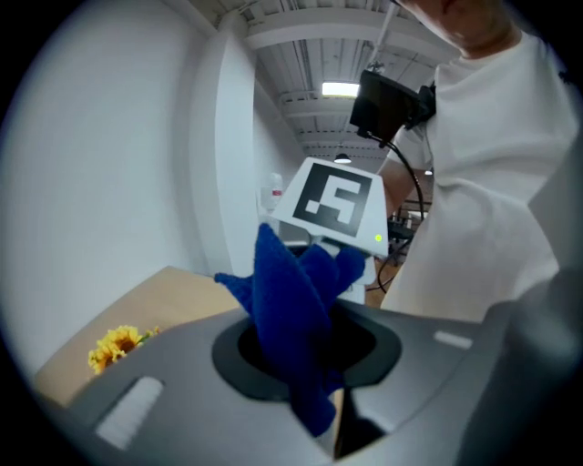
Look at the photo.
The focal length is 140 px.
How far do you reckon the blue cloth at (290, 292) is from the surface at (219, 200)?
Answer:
Around 86.6 cm
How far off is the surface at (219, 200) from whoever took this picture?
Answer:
Around 77.0 cm
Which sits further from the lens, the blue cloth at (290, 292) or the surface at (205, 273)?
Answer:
The surface at (205, 273)
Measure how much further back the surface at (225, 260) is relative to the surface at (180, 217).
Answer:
Around 16.9 cm
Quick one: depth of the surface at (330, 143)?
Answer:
Around 353.6 cm
